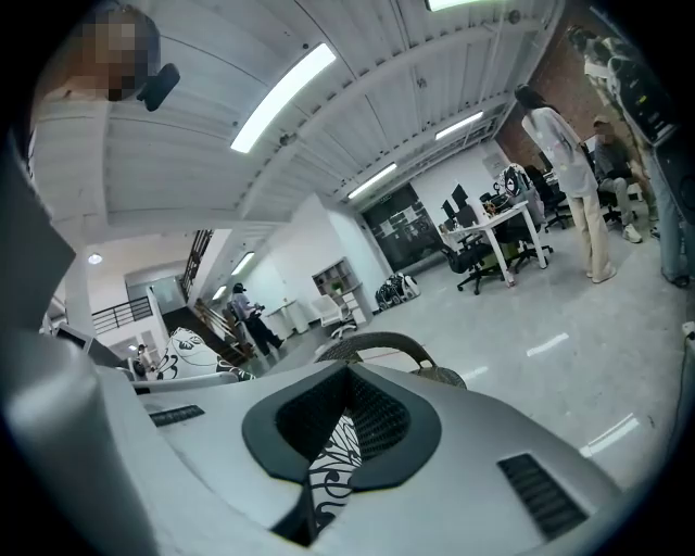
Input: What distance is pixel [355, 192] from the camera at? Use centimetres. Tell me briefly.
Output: The estimated depth of pixel [355, 192] from the camera is 323.0 centimetres.
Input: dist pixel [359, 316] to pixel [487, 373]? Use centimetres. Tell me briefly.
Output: The distance from pixel [359, 316] to pixel [487, 373] is 217.8 centimetres.
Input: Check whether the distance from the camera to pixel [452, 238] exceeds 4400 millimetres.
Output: nope
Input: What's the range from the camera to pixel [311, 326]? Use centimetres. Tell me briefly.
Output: Along the camera's viewing axis, pixel [311, 326] is 363.9 centimetres out.
